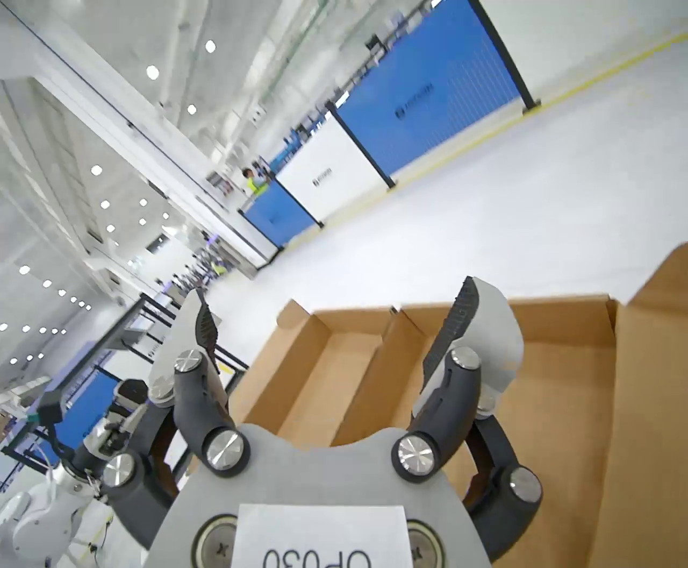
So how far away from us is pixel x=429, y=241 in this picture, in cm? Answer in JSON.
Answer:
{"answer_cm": 166}
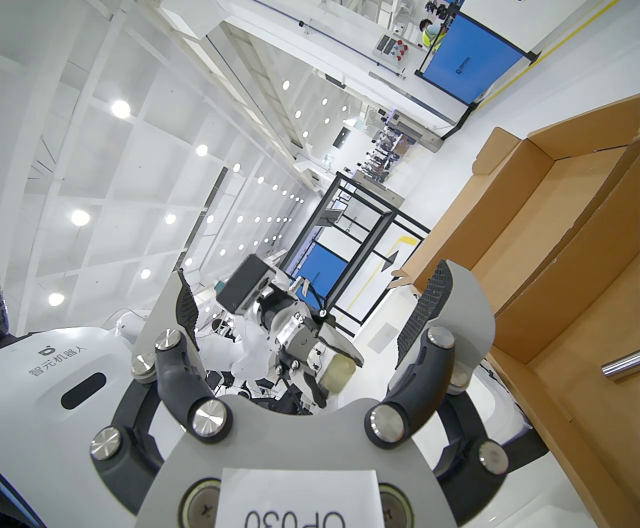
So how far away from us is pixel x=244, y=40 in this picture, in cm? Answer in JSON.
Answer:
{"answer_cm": 325}
